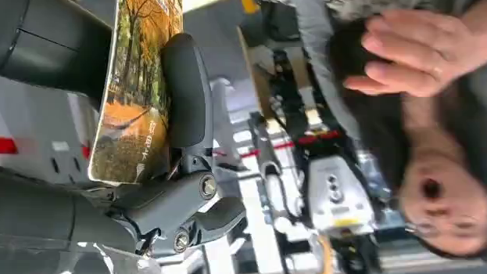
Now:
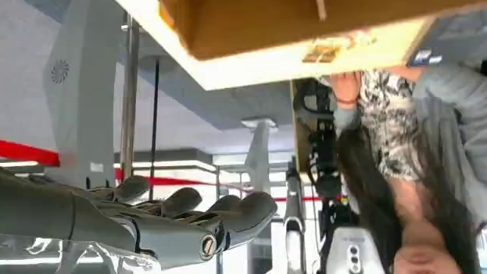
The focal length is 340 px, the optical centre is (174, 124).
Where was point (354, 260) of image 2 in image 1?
[333, 188]
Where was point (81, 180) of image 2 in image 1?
[46, 161]
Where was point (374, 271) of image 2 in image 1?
[353, 194]
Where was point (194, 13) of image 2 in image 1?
out of view
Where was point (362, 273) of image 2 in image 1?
[343, 198]
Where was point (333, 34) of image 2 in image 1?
out of view
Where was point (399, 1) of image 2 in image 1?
out of view
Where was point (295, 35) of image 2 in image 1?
out of view
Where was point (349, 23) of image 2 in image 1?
out of view
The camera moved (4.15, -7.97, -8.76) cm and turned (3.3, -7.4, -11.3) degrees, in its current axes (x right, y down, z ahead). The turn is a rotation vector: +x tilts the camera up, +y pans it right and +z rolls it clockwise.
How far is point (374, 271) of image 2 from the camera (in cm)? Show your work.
Same point in image 1: (353, 194)
Lens distortion: small
Without the rotation = (353, 194) rotated by (-3.3, 7.4, 11.3) degrees = (395, 263)
Disparity in x = 395 − 374 = 21 px
Pixels from centre = 395 − 174 = 221 px
Depth = (focal length × move right − pixels from centre × move ahead) / disparity = (340 × 4.15 − 221 × (-8.76)) / 21 = (1411 − (-1935.96)) / 21 = 3346.96 / 21 = 159.4 cm
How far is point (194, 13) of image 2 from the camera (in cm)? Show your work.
Same point in image 1: out of view, so can't triangulate
Depth ≈ 26.7 cm
